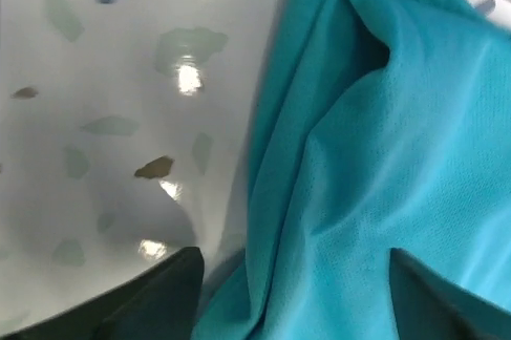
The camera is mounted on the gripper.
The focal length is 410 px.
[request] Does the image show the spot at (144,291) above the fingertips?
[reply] no
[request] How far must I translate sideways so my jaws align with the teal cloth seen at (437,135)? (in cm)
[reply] right by 5.1
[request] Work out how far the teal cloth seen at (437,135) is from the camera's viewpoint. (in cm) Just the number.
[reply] 14.3
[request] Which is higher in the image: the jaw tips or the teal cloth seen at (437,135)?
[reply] the teal cloth seen at (437,135)
